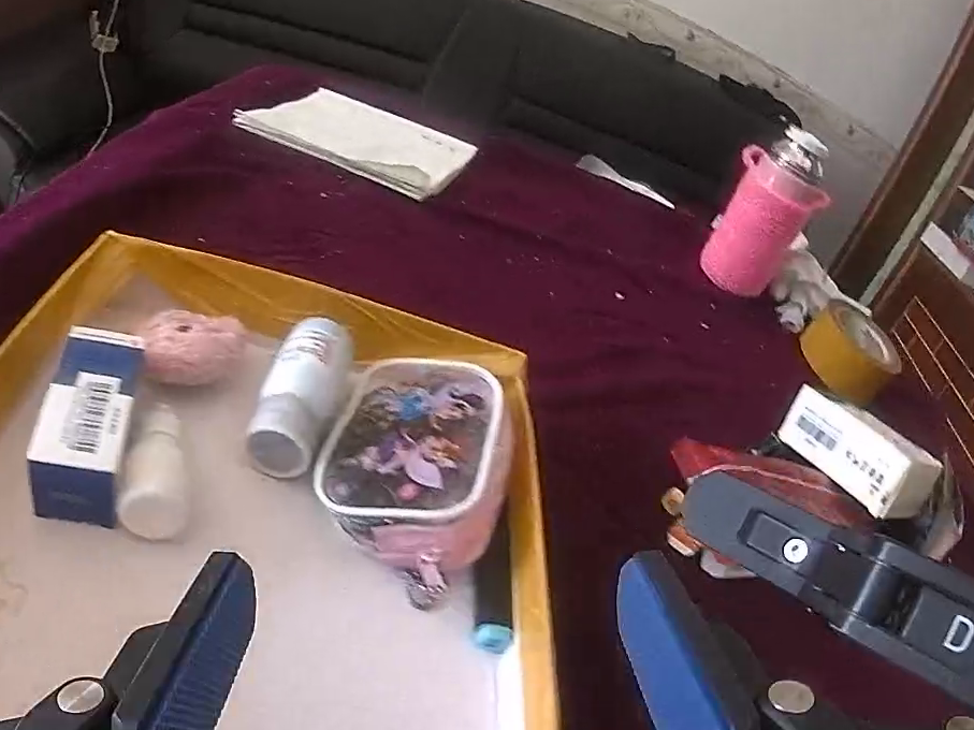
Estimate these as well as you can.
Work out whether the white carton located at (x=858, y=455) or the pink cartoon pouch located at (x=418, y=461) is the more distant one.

The white carton.

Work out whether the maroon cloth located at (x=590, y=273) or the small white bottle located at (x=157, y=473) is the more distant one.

The maroon cloth.

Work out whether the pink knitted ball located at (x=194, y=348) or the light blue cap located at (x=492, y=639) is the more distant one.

The pink knitted ball.

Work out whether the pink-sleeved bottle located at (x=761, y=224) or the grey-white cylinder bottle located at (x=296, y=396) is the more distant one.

The pink-sleeved bottle.

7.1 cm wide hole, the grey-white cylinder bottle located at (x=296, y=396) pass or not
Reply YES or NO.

YES.

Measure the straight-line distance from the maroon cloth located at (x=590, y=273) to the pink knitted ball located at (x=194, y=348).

35.5 cm.

